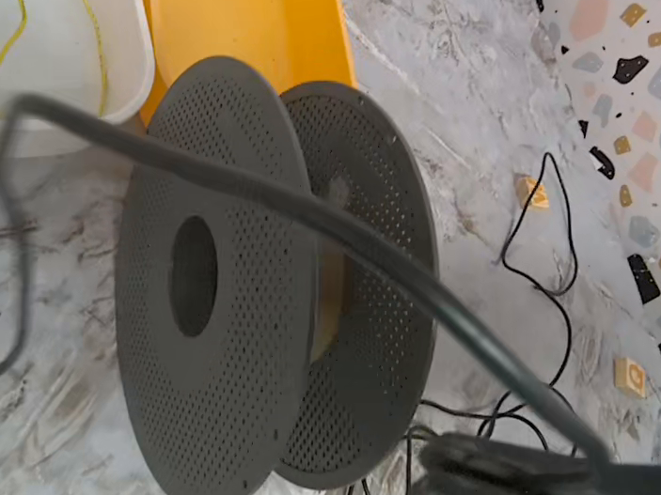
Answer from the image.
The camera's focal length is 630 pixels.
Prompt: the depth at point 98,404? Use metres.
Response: 0.357 m.

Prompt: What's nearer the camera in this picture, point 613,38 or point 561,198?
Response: Point 561,198.

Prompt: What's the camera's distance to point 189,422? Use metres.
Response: 0.295 m.

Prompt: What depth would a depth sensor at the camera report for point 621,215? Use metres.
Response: 0.856 m.

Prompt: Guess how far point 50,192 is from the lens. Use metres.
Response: 0.373 m.

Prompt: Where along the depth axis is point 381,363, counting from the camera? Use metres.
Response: 0.285 m.

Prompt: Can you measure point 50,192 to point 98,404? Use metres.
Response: 0.122 m.

